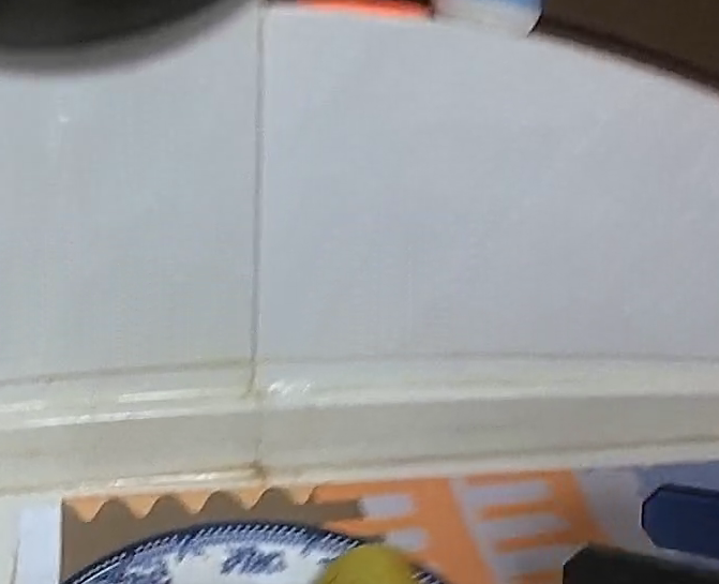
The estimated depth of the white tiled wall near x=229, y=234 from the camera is 31.2 cm.
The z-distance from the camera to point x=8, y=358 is 29.9 cm.
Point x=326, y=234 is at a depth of 32.7 cm.
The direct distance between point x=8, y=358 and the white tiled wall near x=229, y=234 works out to 12.9 cm.
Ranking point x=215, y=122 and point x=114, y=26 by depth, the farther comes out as point x=215, y=122.
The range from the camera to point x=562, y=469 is 38.6 cm.
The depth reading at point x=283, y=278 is 33.1 cm.
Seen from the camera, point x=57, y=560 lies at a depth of 26.6 cm.
